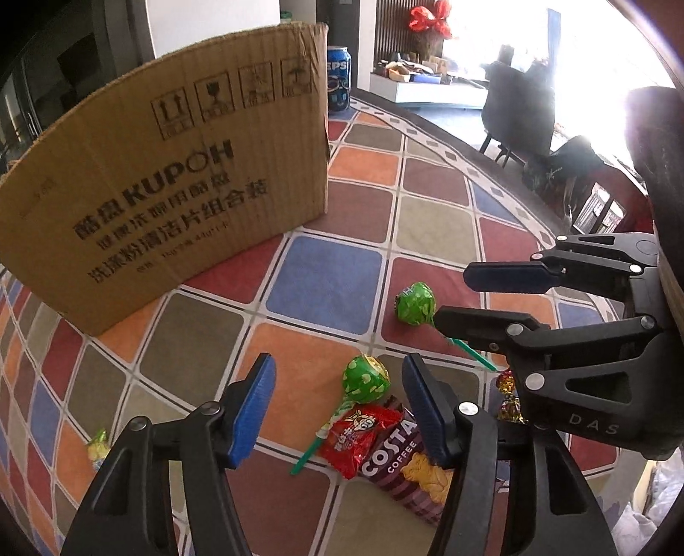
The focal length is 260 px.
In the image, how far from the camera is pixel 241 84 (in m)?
0.089

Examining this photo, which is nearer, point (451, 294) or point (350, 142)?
point (451, 294)

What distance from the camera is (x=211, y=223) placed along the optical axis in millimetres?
149

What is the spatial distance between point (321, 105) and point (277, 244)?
0.107m

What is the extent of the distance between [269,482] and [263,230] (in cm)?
16.4

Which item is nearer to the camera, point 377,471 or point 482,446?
point 482,446

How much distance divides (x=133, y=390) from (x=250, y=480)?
10.2 centimetres

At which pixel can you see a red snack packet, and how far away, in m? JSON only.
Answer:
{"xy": [363, 436], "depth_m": 0.109}

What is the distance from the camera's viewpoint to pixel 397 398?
137mm

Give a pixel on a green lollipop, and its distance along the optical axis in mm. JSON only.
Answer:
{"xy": [365, 380], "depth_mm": 120}

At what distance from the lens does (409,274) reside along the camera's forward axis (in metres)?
0.180

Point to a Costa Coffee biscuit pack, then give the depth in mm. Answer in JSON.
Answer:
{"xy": [406, 470], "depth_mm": 108}

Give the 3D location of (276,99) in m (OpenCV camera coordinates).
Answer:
(-0.032, -0.099, 0.106)

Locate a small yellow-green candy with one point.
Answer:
[98, 445]

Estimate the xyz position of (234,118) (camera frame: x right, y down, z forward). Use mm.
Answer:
(-52, -86, 103)

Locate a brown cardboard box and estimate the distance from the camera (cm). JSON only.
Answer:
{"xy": [162, 179], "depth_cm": 10.5}

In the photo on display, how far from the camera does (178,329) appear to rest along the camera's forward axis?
0.156m

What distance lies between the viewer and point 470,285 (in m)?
0.144

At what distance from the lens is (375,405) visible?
0.417 feet

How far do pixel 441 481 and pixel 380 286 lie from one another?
12.7cm

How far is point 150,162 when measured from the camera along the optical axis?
9.3cm

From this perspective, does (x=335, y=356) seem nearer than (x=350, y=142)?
Yes
